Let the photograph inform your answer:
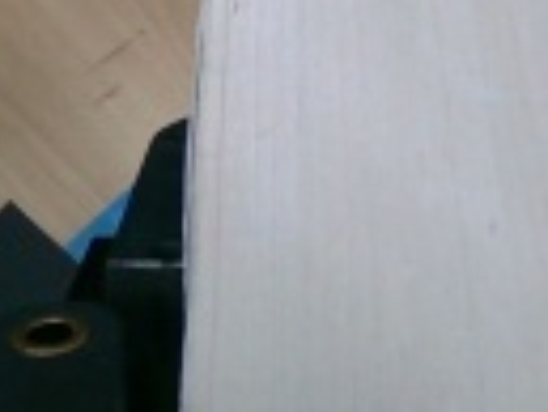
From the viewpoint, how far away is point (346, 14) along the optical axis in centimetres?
8.8

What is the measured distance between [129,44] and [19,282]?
0.595ft

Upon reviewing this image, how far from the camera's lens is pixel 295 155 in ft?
0.266

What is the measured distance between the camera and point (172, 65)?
0.492 m

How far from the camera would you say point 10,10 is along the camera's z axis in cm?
52.6

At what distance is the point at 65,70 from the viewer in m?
0.502

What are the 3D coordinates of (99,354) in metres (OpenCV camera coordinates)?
(-0.013, 0.011, 0.069)

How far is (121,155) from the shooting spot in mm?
473

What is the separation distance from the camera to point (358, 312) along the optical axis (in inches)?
2.90

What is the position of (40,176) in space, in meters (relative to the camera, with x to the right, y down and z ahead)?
(-0.119, -0.016, 0.476)

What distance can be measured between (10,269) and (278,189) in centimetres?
30.9

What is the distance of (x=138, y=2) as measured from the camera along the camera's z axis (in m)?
0.515

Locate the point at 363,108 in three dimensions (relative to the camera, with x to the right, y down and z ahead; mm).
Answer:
(8, -9, 84)

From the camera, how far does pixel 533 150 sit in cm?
8.1
